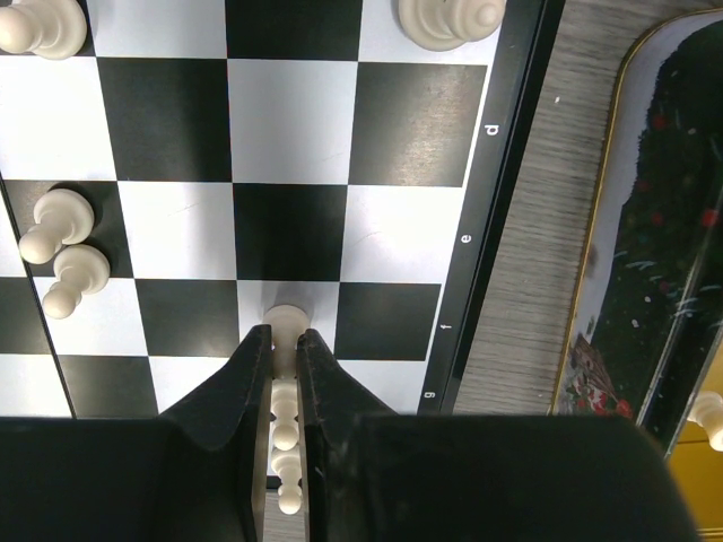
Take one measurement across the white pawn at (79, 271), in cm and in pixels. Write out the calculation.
True span ≈ 2.2 cm
Endpoints: (42, 302), (101, 254)
Span in the image = sqrt((101 - 42)^2 + (302 - 254)^2) = 76 px
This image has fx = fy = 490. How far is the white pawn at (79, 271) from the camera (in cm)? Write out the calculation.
Depth = focal length * true span / span in the image = 490 * 2.2 / 76 = 14.2 cm
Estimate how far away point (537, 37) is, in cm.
11.4
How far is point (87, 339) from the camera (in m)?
0.162
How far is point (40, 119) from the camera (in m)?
0.124
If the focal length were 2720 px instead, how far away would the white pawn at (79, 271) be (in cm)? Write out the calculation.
Depth = focal length * true span / span in the image = 2720 * 2.2 / 76 = 78.7 cm
